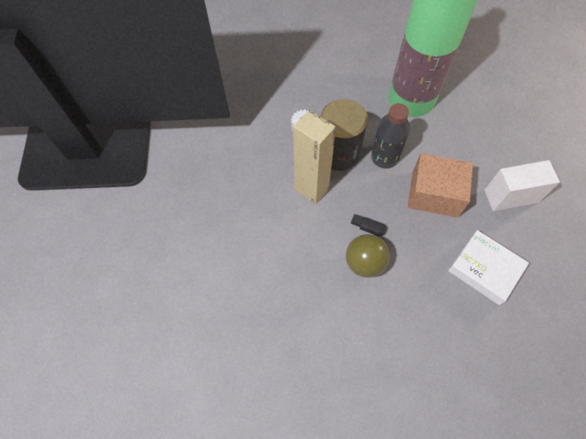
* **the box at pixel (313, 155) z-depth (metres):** 0.67
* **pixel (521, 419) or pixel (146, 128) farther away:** pixel (146, 128)
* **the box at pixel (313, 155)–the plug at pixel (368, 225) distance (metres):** 0.17
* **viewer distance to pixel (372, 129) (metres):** 0.86
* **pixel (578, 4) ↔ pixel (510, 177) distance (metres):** 0.52
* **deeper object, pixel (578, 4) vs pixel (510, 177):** pixel (578, 4)
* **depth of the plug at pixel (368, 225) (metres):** 0.76
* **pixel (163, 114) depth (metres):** 0.77
